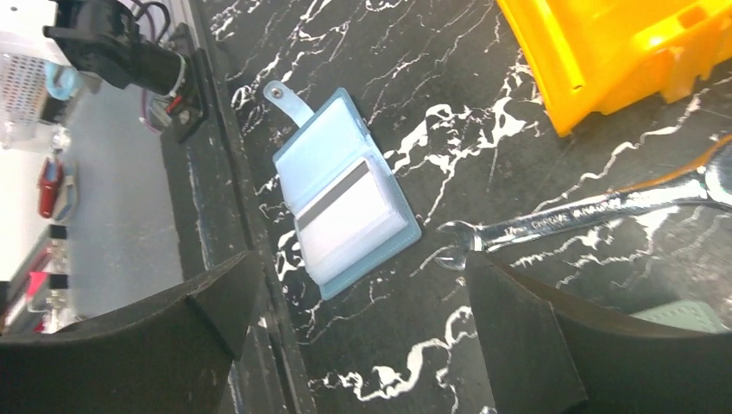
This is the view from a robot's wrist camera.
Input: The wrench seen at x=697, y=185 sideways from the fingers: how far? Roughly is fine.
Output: Right by 17 centimetres
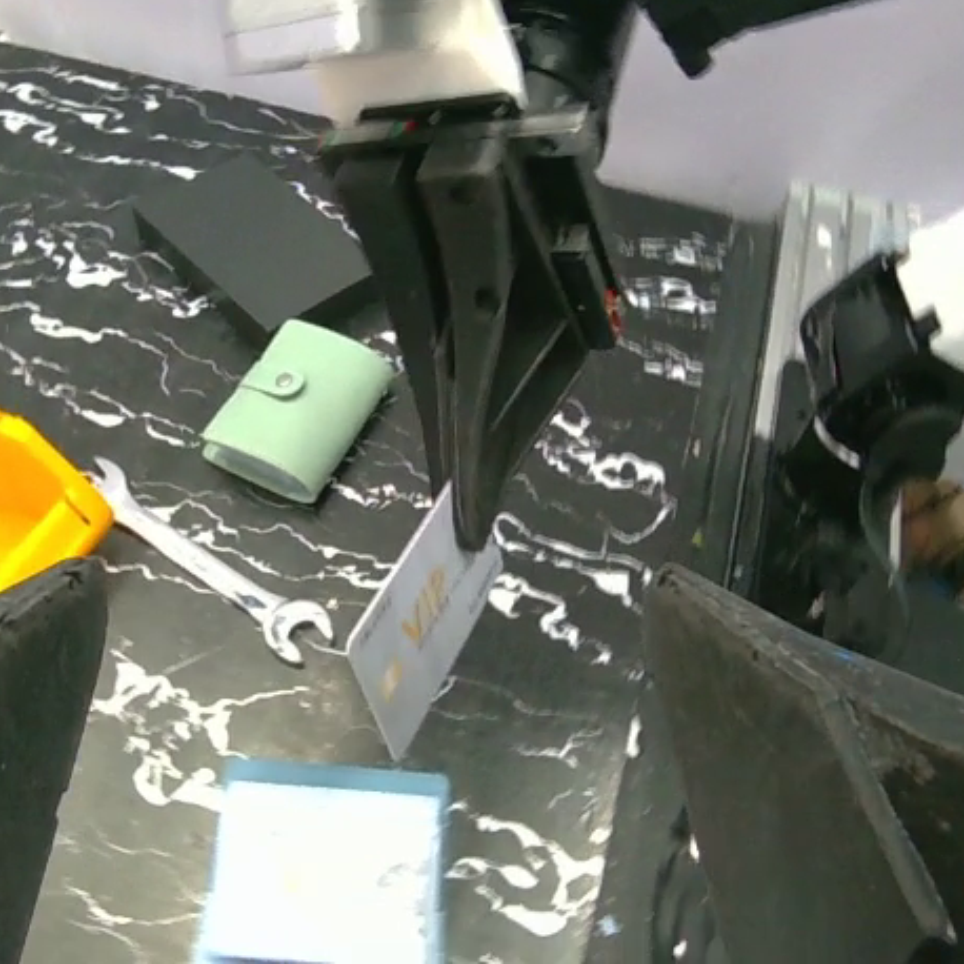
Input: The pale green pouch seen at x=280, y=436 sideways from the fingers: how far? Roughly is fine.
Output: Left by 6 centimetres
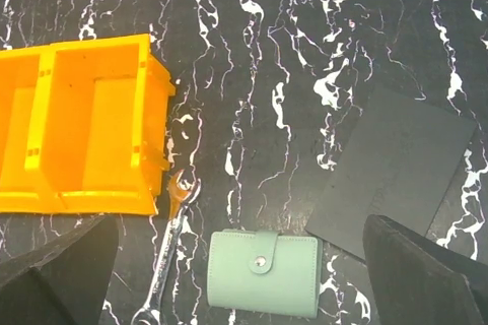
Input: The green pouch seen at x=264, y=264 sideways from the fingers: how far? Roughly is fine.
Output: Right by 3 centimetres
